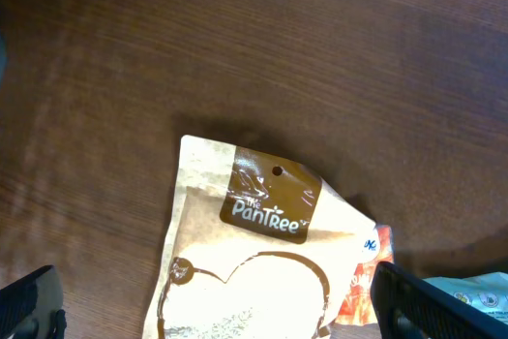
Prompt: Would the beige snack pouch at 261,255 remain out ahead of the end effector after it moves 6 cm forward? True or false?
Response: true

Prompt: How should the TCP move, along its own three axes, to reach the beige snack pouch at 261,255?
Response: right by 3.4 cm, down by 9.5 cm, forward by 12.1 cm

